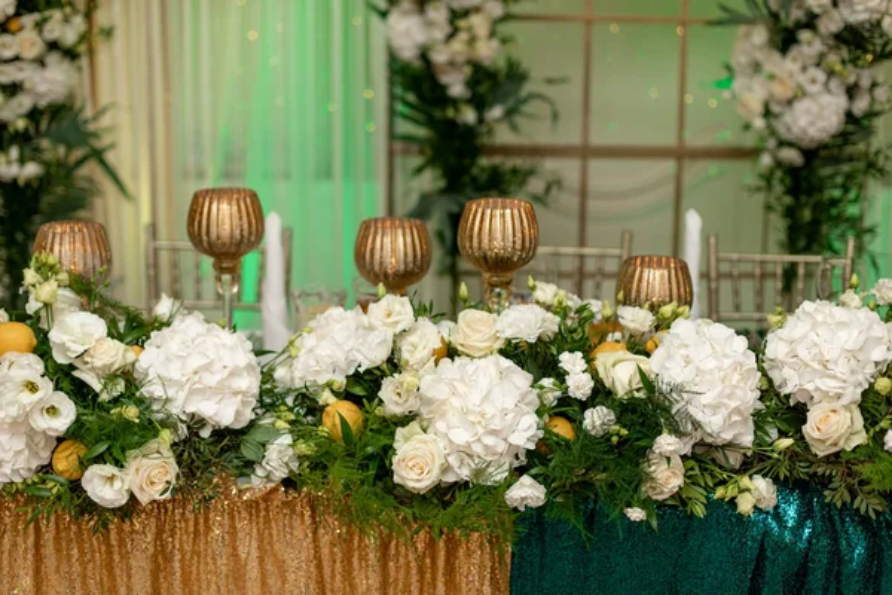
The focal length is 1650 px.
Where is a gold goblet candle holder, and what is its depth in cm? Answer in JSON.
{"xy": [226, 234], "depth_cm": 282.0}
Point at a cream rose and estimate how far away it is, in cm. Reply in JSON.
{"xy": [418, 458], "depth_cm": 216.3}
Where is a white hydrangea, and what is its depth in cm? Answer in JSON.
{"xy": [480, 417], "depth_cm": 216.5}
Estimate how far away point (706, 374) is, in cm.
220.4
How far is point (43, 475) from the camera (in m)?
2.228
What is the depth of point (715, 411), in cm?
219.3
